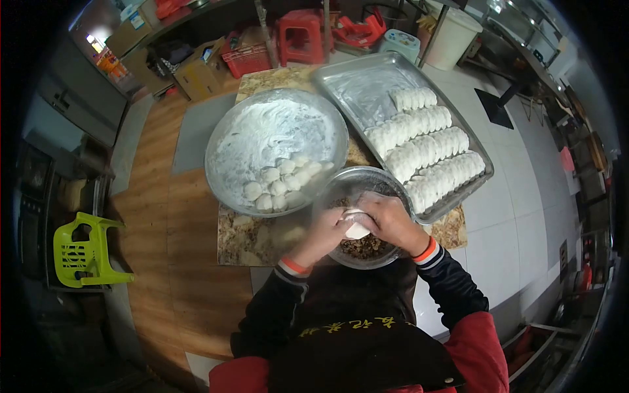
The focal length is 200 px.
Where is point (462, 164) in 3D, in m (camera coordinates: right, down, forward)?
(0.430, -0.125, 0.487)

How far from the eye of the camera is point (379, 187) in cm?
47.6

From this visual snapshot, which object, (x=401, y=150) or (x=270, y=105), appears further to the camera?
(x=270, y=105)

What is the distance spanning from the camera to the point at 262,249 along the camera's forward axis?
470mm

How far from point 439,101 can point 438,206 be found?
0.39 meters

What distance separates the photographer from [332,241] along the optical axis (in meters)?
0.34

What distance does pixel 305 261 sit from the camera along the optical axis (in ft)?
1.07

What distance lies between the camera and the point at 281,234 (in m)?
0.48

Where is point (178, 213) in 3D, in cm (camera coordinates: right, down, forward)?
(-84.3, 4.6, 98.3)

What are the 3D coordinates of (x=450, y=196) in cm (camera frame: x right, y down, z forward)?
(36.6, -2.6, 47.7)

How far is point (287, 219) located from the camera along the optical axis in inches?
19.44

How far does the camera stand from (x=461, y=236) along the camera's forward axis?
461mm

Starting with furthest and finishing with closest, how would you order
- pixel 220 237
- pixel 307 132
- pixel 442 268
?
pixel 307 132 → pixel 220 237 → pixel 442 268

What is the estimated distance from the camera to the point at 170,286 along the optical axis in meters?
0.90

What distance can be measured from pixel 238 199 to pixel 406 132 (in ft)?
1.66

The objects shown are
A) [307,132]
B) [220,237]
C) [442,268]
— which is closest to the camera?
[442,268]

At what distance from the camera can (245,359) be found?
0.24 m

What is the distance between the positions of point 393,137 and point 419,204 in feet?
0.66

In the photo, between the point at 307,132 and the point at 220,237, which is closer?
the point at 220,237

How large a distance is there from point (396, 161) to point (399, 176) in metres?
0.04

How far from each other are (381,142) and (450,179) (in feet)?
0.73

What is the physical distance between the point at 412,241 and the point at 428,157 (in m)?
0.30
